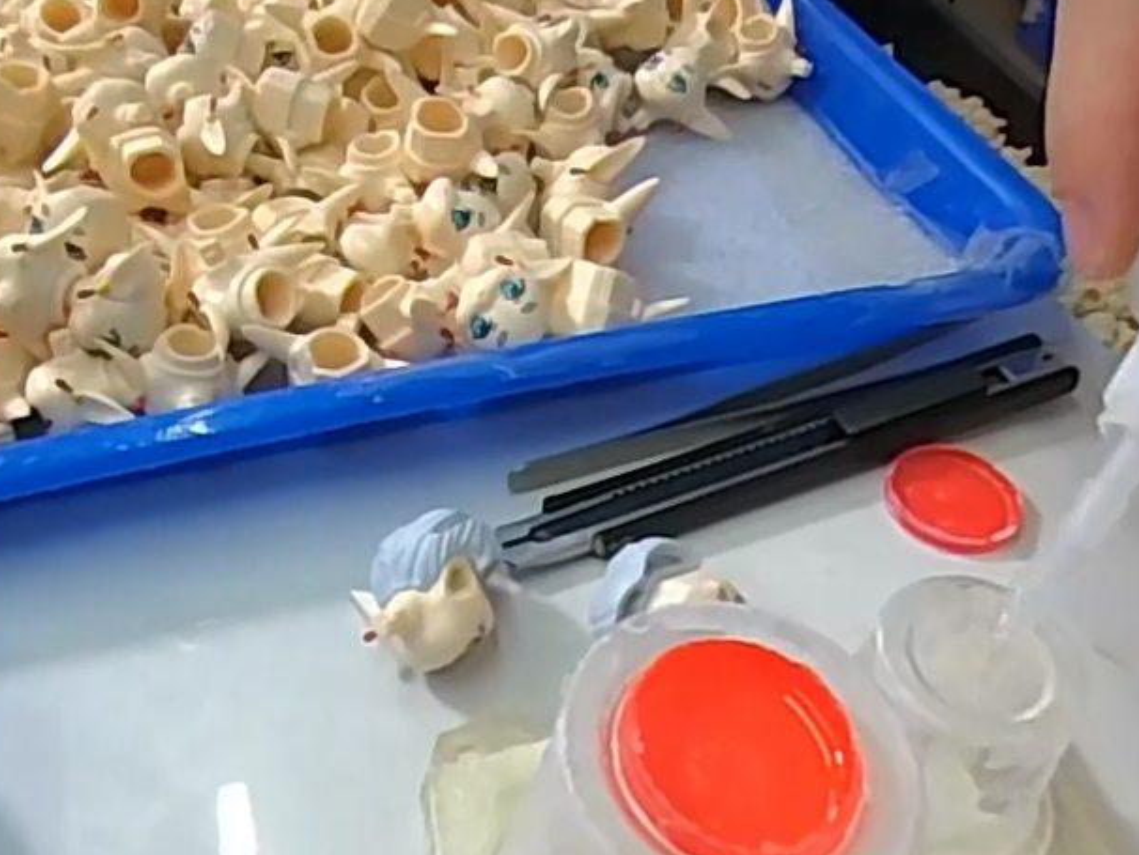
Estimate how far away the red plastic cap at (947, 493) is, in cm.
24.1
